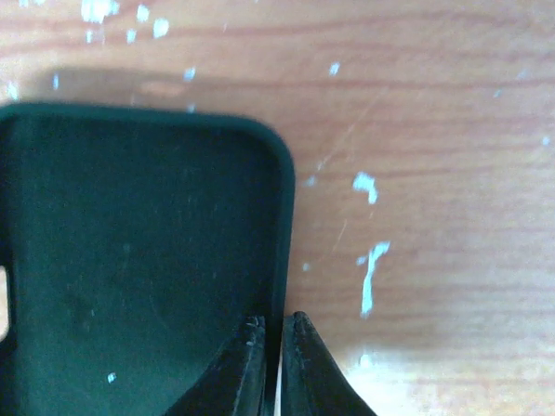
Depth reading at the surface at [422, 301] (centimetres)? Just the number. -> 9.6
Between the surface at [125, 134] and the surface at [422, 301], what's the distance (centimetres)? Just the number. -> 8.8
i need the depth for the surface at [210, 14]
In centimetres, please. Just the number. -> 8.5
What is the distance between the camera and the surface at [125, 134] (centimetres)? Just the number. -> 9.1
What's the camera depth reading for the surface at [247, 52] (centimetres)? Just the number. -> 8.6
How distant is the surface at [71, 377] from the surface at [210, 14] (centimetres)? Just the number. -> 10.6
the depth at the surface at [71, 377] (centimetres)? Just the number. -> 10.4
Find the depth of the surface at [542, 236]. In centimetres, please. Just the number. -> 9.0
